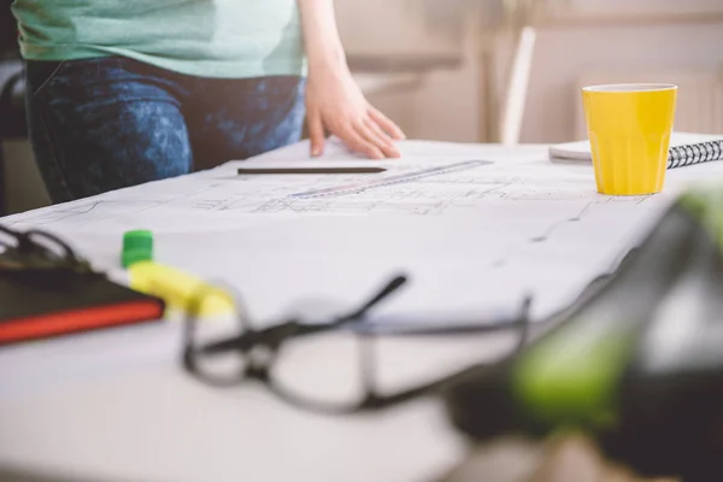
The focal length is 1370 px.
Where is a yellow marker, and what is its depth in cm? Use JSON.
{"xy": [177, 288], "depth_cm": 91.7}
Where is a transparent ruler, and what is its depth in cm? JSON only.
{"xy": [391, 180], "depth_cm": 133.4}
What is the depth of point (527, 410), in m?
0.814
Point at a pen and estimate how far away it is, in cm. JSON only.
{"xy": [312, 170], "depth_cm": 141.5}
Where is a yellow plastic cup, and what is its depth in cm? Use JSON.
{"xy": [629, 135], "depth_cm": 119.3}
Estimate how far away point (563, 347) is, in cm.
84.1
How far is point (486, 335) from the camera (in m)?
0.859
